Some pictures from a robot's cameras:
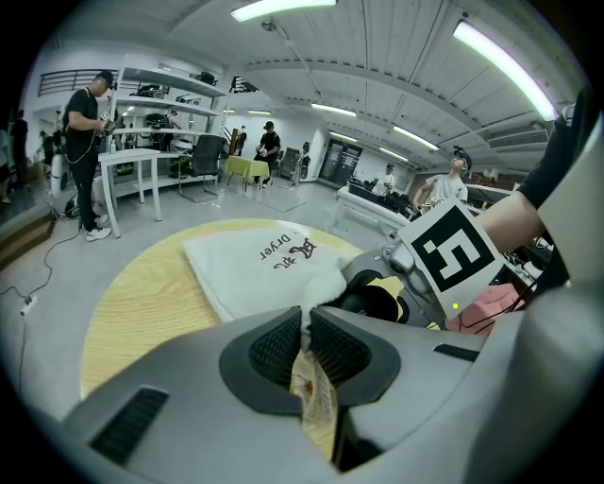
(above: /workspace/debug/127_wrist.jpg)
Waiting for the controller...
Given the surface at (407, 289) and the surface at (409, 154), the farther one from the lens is the surface at (409, 154).
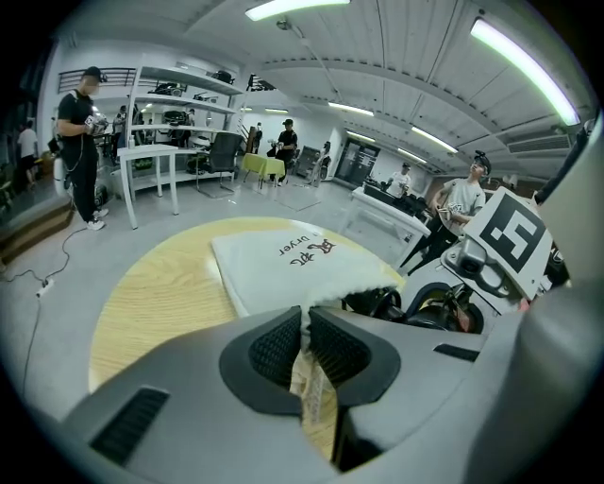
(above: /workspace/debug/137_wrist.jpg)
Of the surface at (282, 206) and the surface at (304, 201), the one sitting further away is the surface at (304, 201).
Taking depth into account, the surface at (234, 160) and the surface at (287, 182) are 2.3 m apart.
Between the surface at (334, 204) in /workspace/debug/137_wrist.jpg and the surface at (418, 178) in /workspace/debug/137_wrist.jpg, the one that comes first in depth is the surface at (334, 204) in /workspace/debug/137_wrist.jpg.
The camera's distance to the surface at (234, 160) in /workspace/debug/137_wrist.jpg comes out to 2.1 m.
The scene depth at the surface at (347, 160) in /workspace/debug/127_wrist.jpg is 5.7 m.
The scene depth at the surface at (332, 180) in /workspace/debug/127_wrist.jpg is 6.2 m.
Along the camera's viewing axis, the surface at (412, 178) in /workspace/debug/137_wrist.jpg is 5.0 m out.
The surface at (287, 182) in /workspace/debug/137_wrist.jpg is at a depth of 4.2 m.
